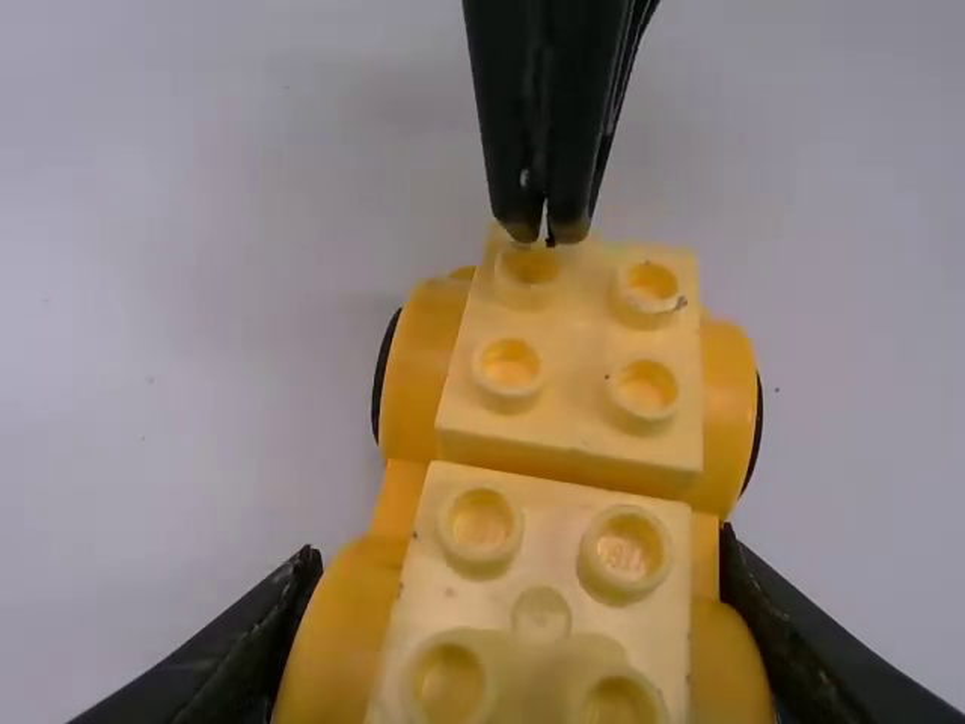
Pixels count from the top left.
The horizontal offset in the image from the tool tip to the block at pixel column 540, row 610 is 4 mm to the right.
